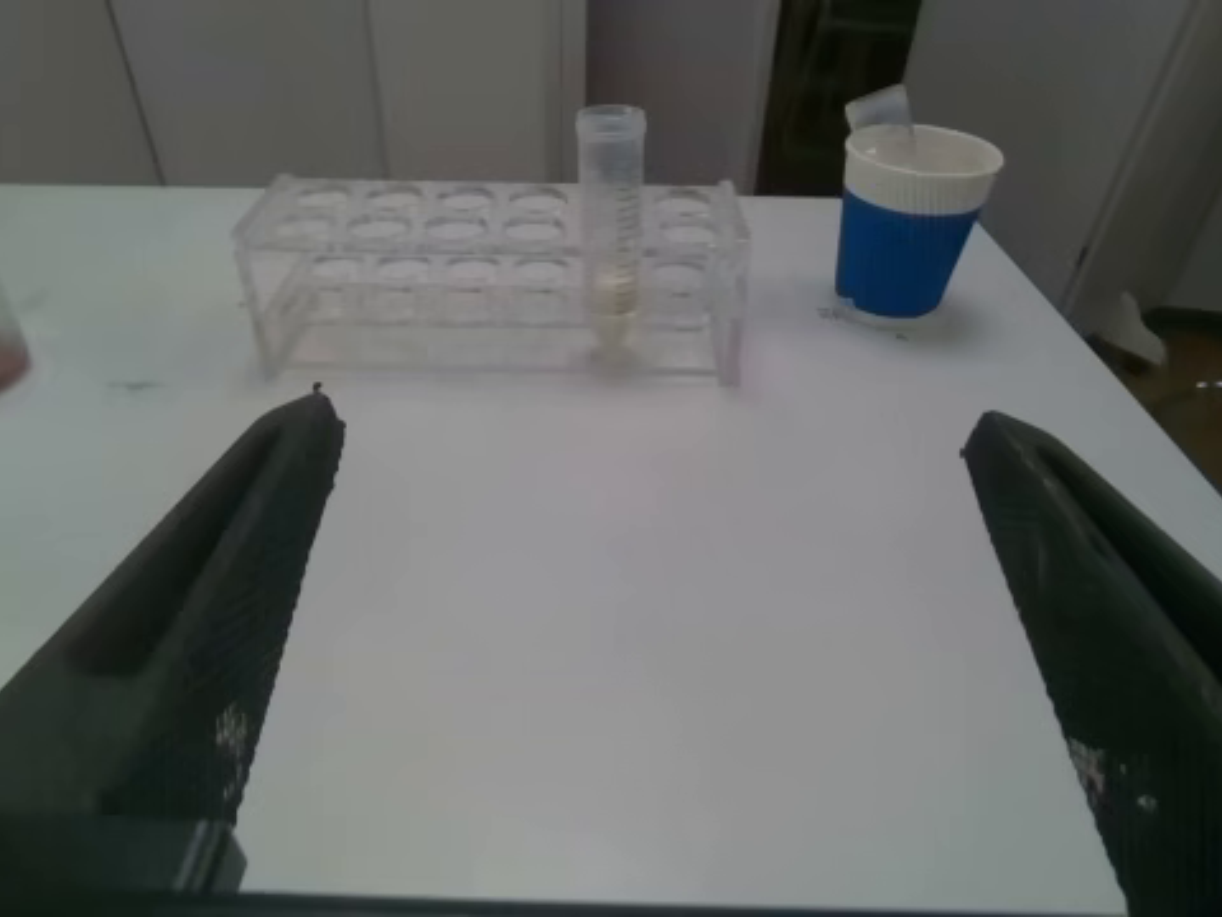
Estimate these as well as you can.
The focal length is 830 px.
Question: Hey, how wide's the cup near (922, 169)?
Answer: about 61 mm

